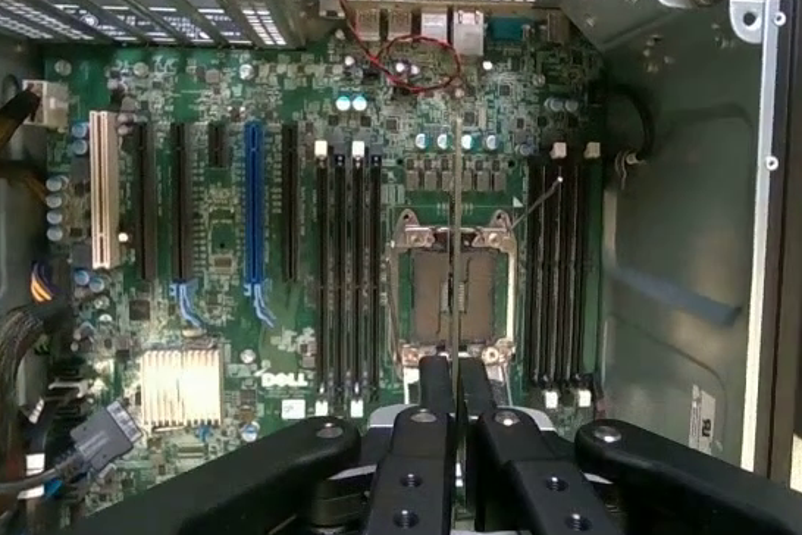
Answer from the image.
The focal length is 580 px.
(1) How wide do my fingers need to spread to hold the heatsink?
Solution: 47 mm.
(2) Tell me the distance from the camera to the ram.
Solution: 338 mm.
(3) How far apart, point to point, are the heatsink at (181, 382) and the ram at (375, 246)?
Solution: 136 mm.
